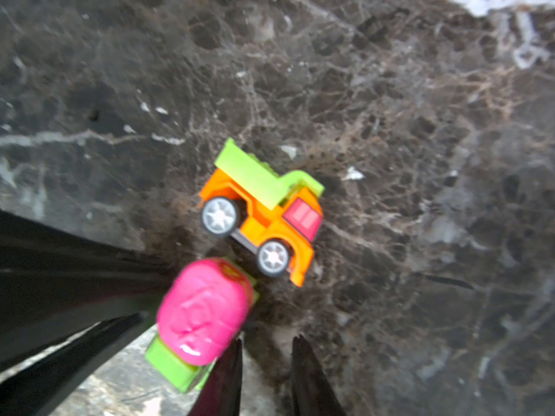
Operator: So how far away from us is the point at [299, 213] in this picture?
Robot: 78 millimetres
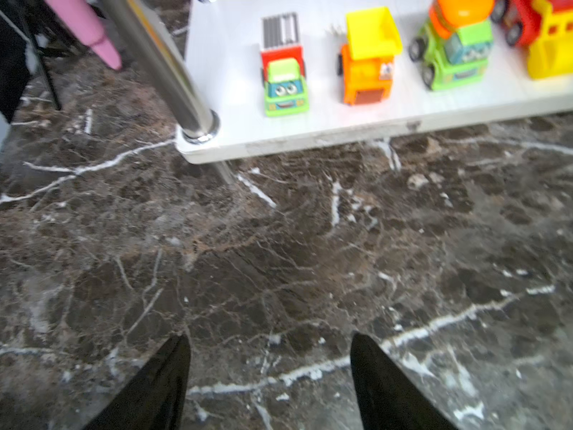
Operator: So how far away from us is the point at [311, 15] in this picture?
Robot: 205 millimetres
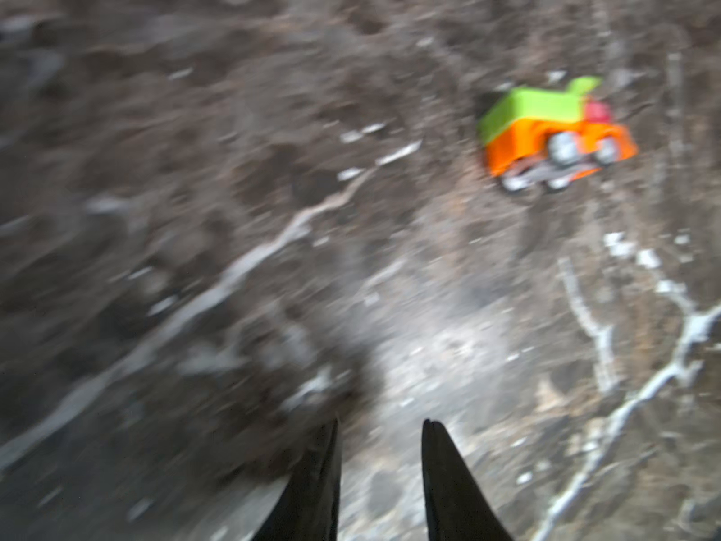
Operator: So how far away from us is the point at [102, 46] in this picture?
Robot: 99 millimetres
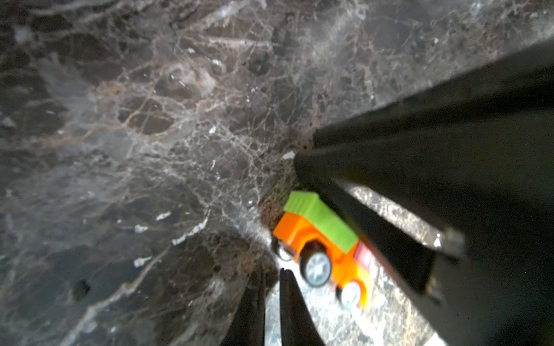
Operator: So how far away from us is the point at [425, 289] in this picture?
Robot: 61 millimetres
